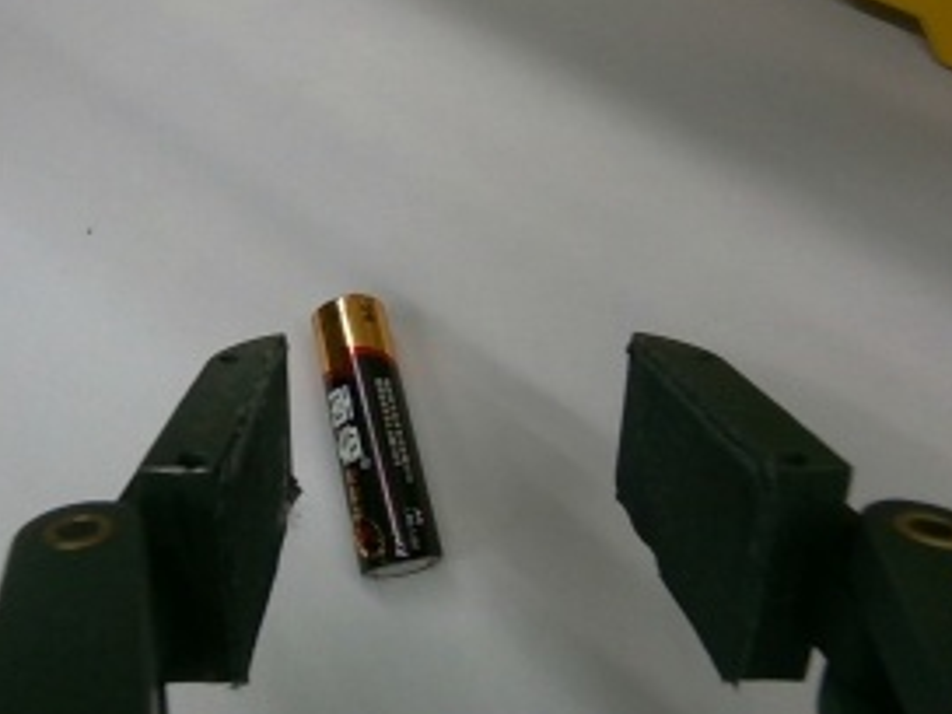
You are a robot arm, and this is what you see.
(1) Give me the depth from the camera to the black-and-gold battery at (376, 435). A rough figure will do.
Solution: ~0.13 m.
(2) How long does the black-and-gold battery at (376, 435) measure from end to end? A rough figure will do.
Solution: ~0.05 m.
